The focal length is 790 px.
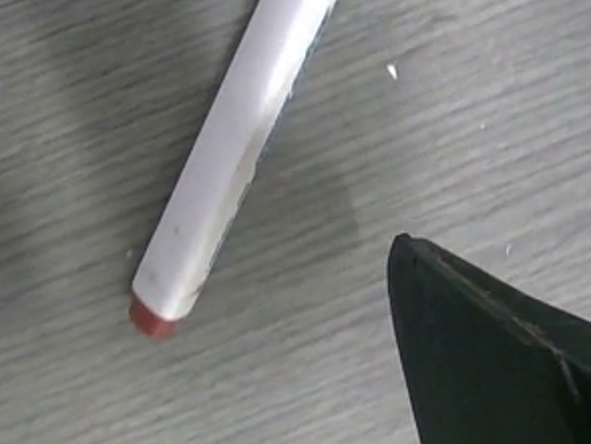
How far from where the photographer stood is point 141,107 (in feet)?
0.48

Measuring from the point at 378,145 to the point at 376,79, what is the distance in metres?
0.01

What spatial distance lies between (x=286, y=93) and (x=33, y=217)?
5.5cm

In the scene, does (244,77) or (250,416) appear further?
(250,416)

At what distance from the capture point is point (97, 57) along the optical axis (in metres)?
0.14

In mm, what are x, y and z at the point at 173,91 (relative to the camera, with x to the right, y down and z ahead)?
(-23, -25, 147)

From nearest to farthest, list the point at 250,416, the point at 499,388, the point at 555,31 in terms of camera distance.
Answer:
1. the point at 499,388
2. the point at 555,31
3. the point at 250,416

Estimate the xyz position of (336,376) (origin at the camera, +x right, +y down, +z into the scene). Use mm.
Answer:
(9, 34, 183)

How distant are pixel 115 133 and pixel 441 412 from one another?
0.08 m

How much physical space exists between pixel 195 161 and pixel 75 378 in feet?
0.19

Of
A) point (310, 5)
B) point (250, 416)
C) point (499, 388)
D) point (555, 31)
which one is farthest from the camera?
point (250, 416)

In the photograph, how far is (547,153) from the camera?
17.1cm

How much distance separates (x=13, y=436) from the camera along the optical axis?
0.559 ft

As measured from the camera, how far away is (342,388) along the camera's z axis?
0.604 feet

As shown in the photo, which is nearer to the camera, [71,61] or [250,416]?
[71,61]

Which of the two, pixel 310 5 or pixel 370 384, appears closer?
pixel 310 5

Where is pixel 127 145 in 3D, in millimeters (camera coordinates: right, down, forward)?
(-32, -15, 150)

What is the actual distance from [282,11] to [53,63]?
1.69 inches

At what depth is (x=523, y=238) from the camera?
0.18m

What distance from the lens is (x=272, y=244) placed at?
0.542ft

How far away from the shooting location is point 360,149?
6.34 inches

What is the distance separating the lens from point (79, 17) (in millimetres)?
138
